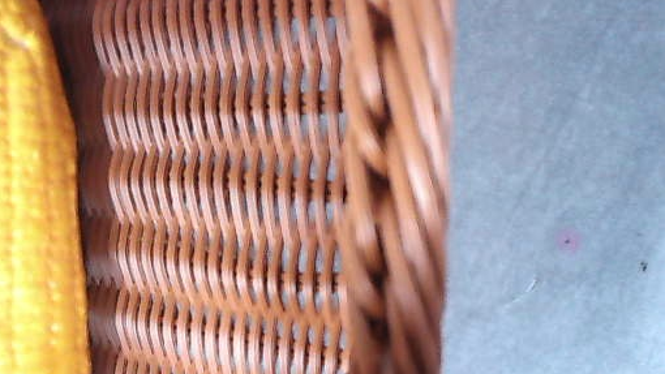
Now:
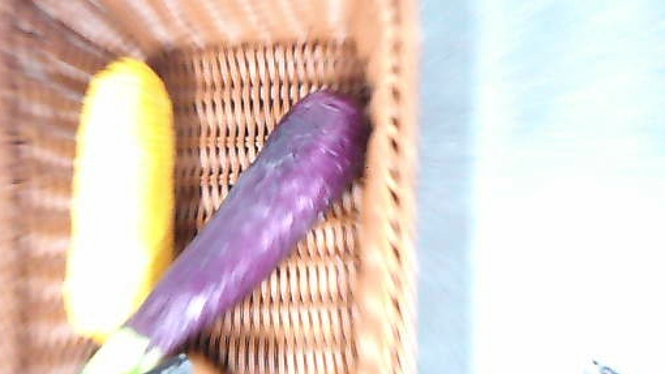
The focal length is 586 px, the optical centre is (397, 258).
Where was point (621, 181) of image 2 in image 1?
out of view
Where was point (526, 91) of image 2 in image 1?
out of view
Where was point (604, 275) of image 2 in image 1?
out of view
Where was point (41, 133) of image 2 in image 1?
out of view
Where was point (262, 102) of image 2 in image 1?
out of view
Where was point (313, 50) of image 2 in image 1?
out of view
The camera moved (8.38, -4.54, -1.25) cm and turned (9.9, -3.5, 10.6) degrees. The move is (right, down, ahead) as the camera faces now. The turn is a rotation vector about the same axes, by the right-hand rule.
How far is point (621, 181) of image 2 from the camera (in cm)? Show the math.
In image 1: out of view, so can't triangulate
Depth: about 27.5 cm
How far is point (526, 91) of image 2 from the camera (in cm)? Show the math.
In image 1: out of view, so can't triangulate
Depth: about 27.9 cm
